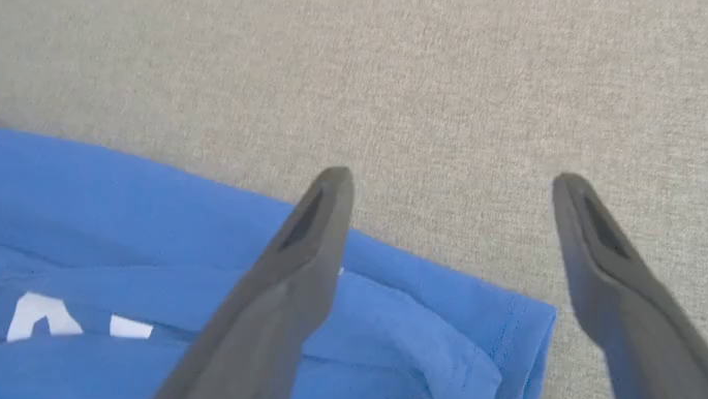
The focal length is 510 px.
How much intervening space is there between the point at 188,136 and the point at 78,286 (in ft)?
0.302

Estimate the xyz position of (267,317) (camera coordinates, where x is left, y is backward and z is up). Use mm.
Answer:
(12, -76, -16)

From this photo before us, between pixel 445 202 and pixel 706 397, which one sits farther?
pixel 445 202

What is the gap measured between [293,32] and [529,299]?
20.2 cm

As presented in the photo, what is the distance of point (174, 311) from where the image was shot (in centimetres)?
26.3

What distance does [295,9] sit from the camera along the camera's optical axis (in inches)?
12.25

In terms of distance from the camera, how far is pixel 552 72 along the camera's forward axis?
250 millimetres

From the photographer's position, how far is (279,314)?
0.077 metres

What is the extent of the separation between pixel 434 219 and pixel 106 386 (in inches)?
6.53

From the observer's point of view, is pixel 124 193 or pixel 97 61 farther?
pixel 97 61

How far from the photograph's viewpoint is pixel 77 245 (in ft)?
0.940

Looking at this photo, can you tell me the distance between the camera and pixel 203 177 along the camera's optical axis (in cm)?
28.7

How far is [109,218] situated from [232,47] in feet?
0.384

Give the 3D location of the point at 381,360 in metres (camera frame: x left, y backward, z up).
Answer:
(-0.013, -0.227, -0.068)

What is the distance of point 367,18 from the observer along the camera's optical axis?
0.967 feet

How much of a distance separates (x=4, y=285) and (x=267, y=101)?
0.167m

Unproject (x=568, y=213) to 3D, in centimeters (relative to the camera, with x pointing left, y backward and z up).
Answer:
(-4.0, -9.2, -0.3)

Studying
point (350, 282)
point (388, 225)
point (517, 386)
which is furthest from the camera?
point (388, 225)

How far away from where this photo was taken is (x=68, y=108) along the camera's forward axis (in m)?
0.330

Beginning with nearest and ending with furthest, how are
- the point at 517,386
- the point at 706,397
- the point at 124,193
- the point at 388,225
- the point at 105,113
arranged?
the point at 706,397 → the point at 517,386 → the point at 388,225 → the point at 124,193 → the point at 105,113

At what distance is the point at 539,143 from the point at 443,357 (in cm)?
11.0

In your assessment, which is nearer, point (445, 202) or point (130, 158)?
point (445, 202)

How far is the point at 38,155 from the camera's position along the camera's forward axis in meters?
0.300
